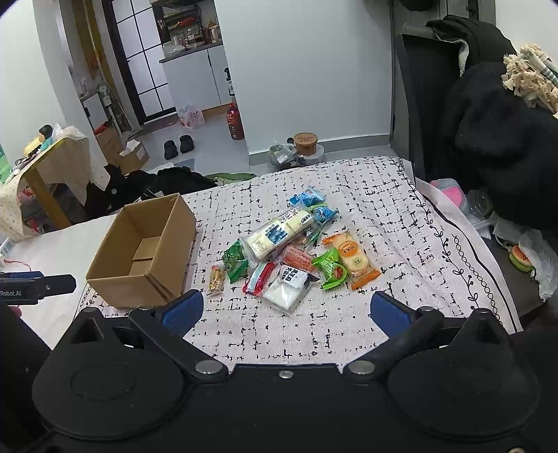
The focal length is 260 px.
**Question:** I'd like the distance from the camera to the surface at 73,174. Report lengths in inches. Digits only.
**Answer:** 39.6

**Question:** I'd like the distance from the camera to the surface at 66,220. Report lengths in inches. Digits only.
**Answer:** 35.7

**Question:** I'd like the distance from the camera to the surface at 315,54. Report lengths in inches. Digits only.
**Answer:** 45.9

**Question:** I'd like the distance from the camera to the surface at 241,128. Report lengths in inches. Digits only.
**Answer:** 71.5

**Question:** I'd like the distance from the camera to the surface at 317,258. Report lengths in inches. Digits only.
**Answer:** 15.9

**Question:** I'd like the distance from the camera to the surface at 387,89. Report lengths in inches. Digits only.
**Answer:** 51.8

